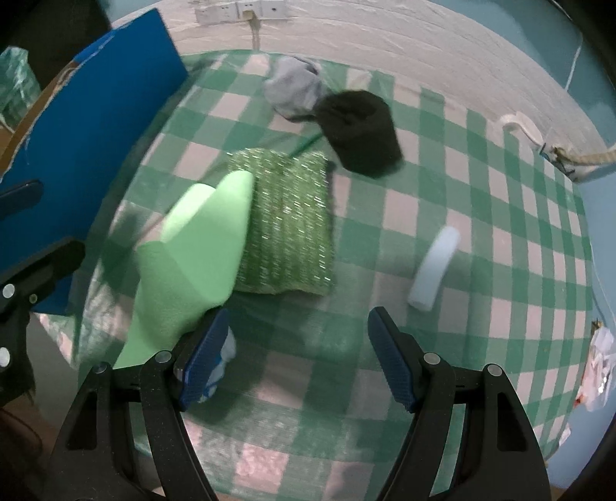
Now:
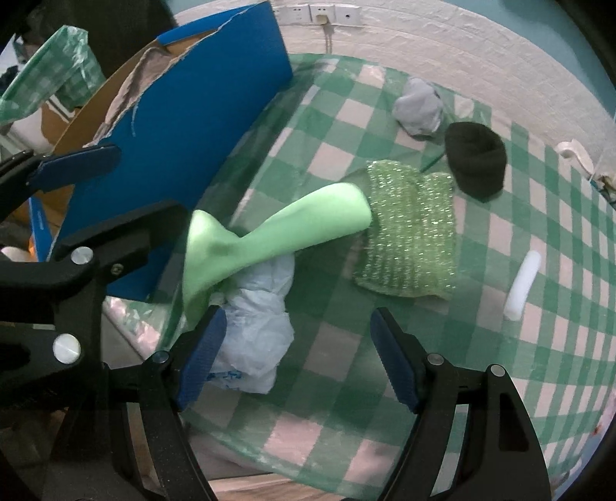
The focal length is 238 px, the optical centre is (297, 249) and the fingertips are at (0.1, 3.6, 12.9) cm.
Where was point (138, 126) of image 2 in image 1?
[32, 156]
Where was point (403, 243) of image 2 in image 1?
[260, 235]
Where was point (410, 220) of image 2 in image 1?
[268, 209]
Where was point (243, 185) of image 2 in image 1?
[122, 197]
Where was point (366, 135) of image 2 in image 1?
[236, 126]
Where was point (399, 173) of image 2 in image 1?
[258, 160]
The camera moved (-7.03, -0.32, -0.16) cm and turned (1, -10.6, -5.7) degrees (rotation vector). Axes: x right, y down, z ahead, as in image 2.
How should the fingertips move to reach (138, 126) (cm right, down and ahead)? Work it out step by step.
Match in image 1: (32, 156)
Lens distortion: too large to triangulate
Depth: about 11.1 cm
Right of the camera: about -10.1 cm
Down from the camera: about -7.8 cm
Offset = (right, down, depth) - fingertips = (-10.1, -7.8, 11.1) - (0.1, 3.6, 12.9) = (-10.2, -11.4, -1.8) cm
Between the fingers? no
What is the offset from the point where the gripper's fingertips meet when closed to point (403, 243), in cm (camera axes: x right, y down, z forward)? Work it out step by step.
Match in image 1: (260, 235)
Lens distortion: too large to triangulate
Depth: about 15.8 cm
Right of the camera: about 7.5 cm
Down from the camera: about -0.4 cm
Offset = (right, down, depth) - fingertips = (7.5, -0.4, 15.8) - (0.1, 3.6, 12.9) = (7.4, -4.0, 2.9) cm
Between the fingers? no
